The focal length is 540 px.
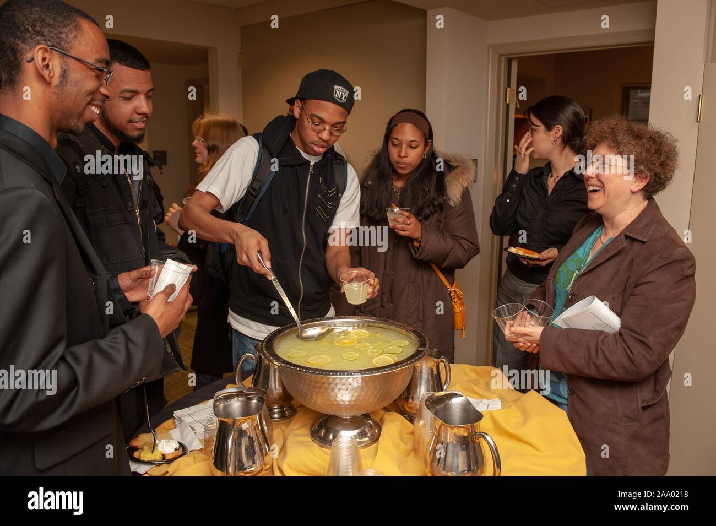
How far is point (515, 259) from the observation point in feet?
10.3

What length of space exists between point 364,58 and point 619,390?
11.2 ft

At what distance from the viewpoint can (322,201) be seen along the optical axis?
8.26 ft

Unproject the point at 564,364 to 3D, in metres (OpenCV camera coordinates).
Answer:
(0.69, 0.34, 1.82)

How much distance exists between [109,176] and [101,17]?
11.1 feet

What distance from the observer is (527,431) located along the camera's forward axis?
1.51m

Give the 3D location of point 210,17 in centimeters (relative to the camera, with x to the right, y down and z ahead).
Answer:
(-144, -239, 528)

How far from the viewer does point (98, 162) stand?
192 cm

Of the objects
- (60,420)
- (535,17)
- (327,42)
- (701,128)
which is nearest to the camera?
(60,420)

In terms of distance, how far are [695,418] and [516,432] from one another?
6.78 feet

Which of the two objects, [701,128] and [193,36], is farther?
[193,36]

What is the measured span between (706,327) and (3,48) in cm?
322

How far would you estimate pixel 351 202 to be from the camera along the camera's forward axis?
2.62 m

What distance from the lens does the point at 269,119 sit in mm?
5320

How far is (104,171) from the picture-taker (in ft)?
6.41

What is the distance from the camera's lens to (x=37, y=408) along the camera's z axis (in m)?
1.01

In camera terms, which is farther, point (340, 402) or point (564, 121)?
point (564, 121)

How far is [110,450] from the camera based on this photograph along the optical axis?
1256 mm

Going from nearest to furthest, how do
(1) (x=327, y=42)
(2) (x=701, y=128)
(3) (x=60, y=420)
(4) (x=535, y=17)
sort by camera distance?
1. (3) (x=60, y=420)
2. (2) (x=701, y=128)
3. (4) (x=535, y=17)
4. (1) (x=327, y=42)

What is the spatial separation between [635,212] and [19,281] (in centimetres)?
191

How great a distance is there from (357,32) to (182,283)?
11.7 feet

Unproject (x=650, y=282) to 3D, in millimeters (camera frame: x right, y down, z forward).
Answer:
(964, 63, 1783)

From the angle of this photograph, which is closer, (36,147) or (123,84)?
(36,147)
